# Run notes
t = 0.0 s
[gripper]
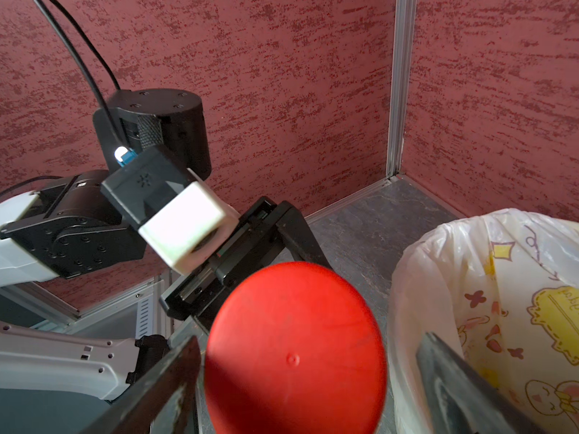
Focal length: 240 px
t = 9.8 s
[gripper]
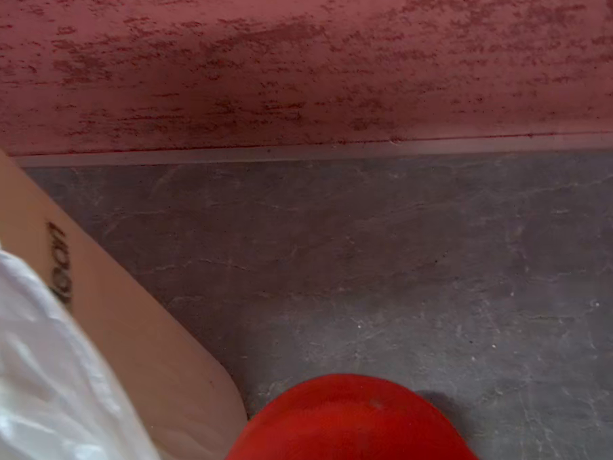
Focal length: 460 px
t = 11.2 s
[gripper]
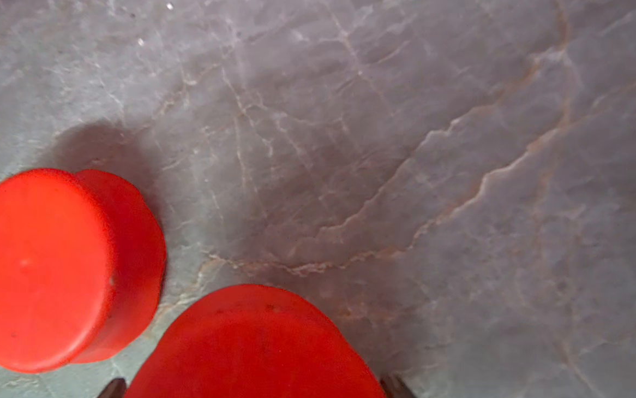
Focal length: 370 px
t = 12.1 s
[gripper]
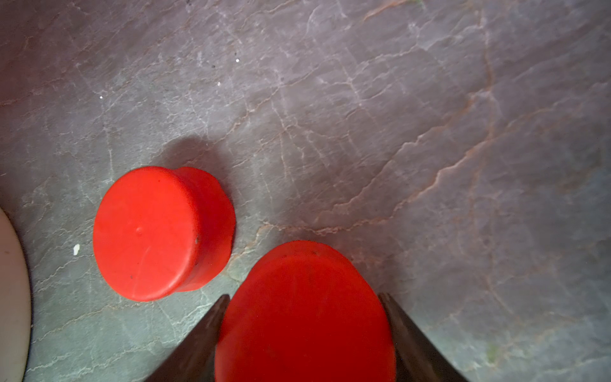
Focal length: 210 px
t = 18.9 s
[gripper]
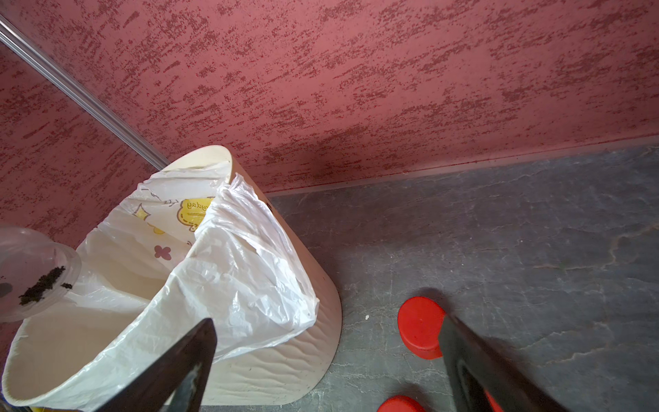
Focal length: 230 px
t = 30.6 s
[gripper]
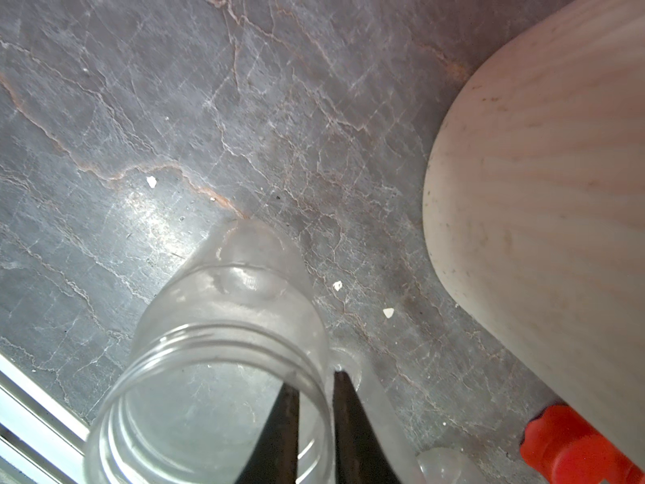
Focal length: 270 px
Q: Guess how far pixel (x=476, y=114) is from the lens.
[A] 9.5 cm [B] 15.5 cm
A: [B] 15.5 cm
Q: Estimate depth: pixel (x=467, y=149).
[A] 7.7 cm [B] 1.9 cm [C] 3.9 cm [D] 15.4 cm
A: [D] 15.4 cm
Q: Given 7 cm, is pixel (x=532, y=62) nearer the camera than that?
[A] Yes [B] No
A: [B] No
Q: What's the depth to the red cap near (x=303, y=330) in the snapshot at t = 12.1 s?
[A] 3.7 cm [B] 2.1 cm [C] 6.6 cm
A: [C] 6.6 cm
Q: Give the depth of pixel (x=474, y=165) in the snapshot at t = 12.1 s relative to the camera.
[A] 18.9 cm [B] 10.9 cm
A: [B] 10.9 cm
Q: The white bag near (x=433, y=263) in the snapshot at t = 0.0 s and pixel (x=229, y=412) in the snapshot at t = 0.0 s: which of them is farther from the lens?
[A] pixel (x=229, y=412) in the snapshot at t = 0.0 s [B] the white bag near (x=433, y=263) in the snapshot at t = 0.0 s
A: [B] the white bag near (x=433, y=263) in the snapshot at t = 0.0 s
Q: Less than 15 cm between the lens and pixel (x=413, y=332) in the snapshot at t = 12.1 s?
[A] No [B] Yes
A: [B] Yes
